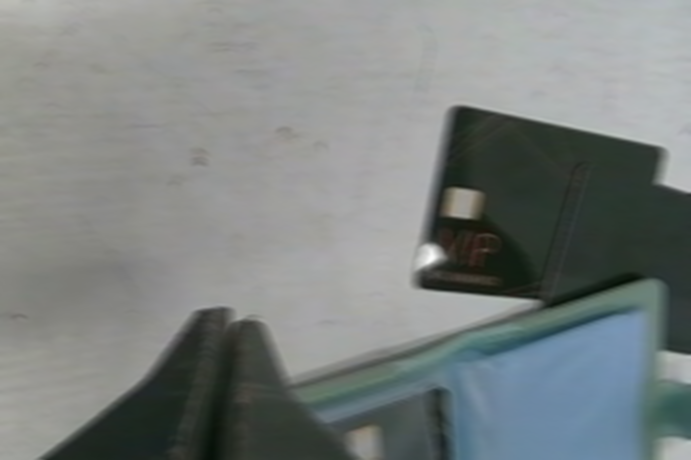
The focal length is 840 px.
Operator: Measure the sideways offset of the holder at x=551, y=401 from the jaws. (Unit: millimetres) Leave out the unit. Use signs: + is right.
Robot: +94
